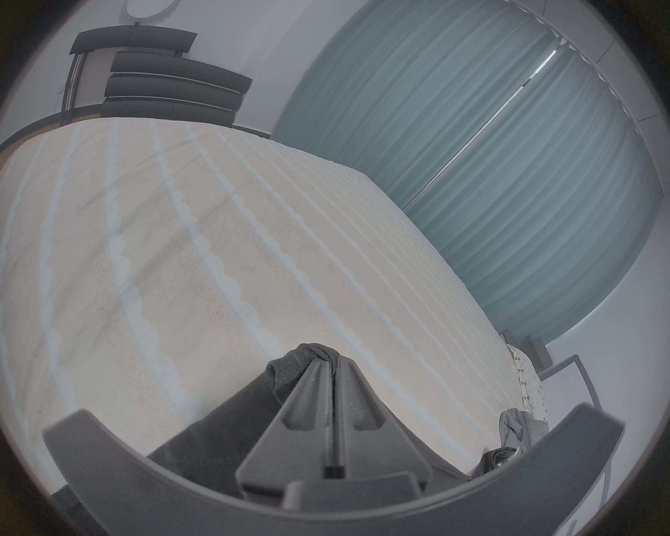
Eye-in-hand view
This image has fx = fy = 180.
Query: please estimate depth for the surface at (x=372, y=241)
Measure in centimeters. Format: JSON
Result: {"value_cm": 40}
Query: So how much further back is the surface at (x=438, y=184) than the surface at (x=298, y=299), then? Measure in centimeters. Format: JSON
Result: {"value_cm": 91}
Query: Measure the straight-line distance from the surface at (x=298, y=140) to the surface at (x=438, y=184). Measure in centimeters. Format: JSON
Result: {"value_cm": 135}
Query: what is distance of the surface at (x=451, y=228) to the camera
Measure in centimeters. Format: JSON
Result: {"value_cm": 114}
